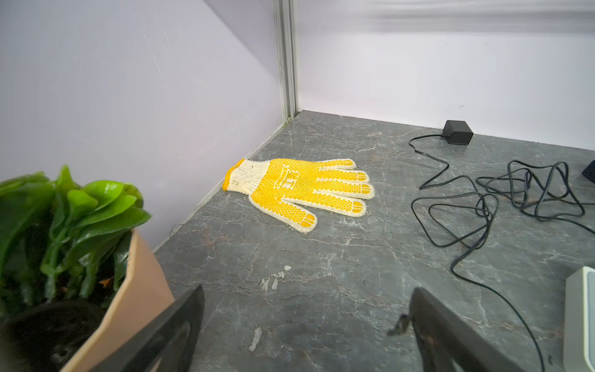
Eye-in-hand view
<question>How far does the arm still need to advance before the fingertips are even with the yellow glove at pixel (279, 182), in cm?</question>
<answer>24.0cm.</answer>
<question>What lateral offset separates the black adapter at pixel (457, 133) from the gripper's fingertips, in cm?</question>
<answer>Right by 30.2cm.</answer>
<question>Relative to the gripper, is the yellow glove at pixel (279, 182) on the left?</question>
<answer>Yes.</answer>
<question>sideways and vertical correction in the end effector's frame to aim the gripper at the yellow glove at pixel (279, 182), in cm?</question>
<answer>Left by 3.0cm, down by 6.3cm.</answer>
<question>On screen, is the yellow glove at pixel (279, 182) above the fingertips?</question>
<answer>Yes.</answer>
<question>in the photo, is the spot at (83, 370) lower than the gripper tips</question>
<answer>Yes.</answer>
